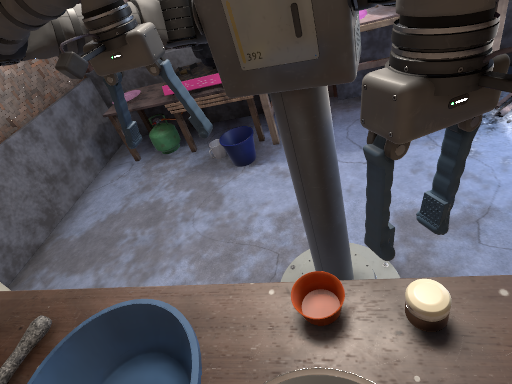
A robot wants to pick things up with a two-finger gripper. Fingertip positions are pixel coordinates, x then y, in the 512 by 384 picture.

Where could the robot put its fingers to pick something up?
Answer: [[397, 298], [458, 313]]

